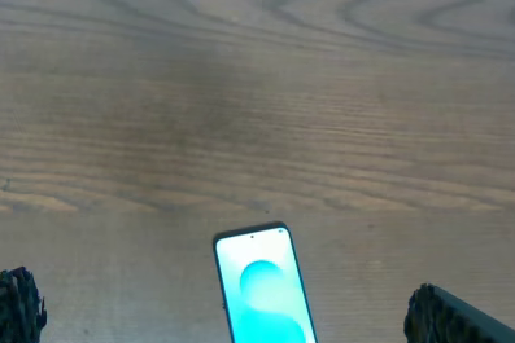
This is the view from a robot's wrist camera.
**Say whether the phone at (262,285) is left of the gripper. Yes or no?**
No

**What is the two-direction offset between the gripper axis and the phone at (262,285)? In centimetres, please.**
It's 3.6 centimetres right and 20.1 centimetres down in the gripper's frame.

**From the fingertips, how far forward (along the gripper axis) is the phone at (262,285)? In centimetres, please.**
Looks like 22.6 centimetres.

